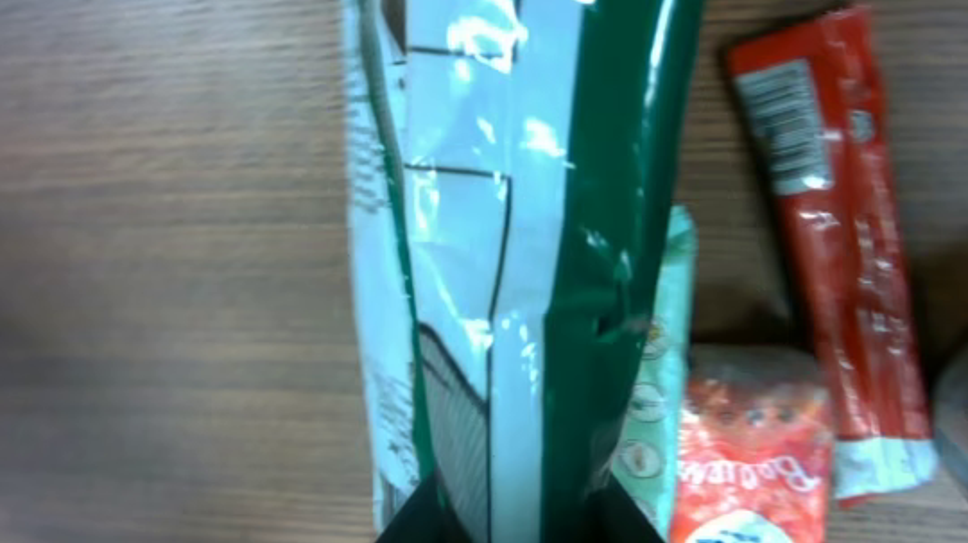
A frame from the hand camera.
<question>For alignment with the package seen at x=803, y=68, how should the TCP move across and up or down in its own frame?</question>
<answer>Right: 0.068 meters, up: 0.056 meters.</answer>
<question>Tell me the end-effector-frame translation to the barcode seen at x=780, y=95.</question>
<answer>Right: 0.064 meters, up: 0.049 meters, forward: 0.076 meters.</answer>
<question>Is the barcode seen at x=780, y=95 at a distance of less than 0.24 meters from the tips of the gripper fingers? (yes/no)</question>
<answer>Yes.</answer>
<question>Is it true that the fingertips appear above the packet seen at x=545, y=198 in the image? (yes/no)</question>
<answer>No.</answer>
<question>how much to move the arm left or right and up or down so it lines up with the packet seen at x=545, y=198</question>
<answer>Right: 0.003 meters, up: 0.052 meters.</answer>
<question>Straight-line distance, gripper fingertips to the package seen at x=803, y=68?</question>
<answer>0.117 meters.</answer>
